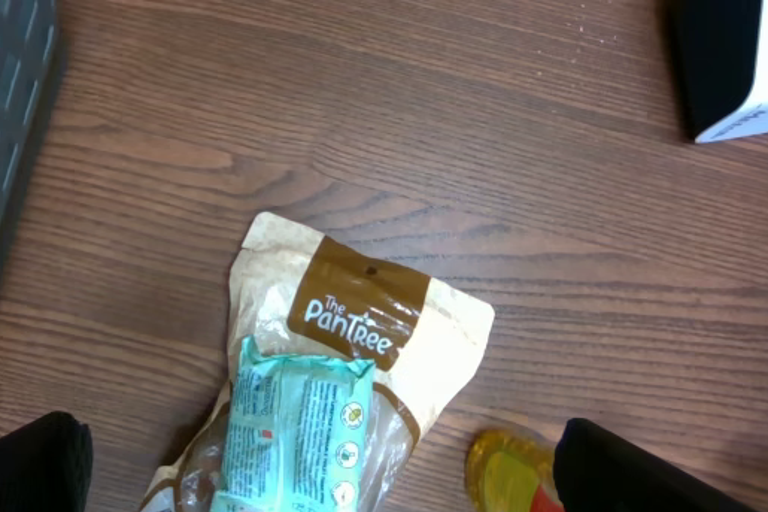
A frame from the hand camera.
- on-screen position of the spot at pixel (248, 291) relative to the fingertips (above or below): Above.
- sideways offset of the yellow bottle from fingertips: Right: 10 cm.
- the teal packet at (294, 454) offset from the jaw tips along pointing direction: 11 cm.
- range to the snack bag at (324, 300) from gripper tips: 18 cm.
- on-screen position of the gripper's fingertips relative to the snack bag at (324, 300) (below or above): Below.
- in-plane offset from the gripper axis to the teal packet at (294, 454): Left: 1 cm, down: 12 cm.
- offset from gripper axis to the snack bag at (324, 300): Right: 1 cm, down: 6 cm.
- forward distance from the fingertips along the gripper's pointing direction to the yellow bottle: 11 cm.
